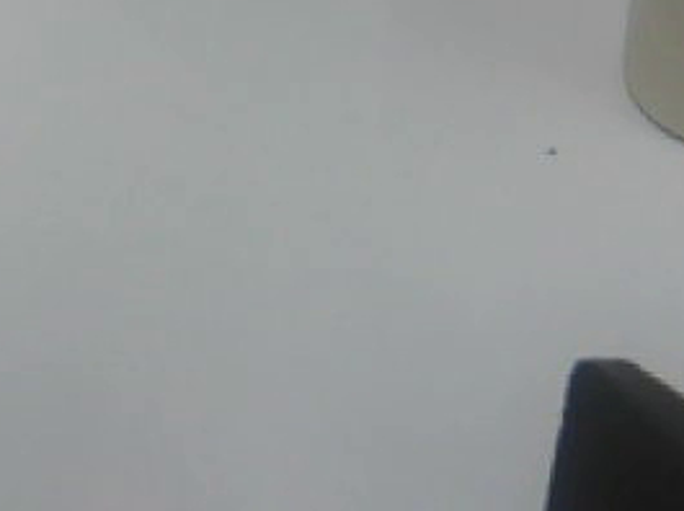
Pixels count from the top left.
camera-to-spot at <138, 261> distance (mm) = 424
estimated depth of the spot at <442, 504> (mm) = 391
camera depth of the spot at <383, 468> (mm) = 394
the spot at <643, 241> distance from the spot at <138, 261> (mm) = 169
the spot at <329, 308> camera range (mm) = 422
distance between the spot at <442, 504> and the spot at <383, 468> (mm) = 19
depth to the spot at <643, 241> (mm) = 451
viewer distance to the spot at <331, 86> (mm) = 476
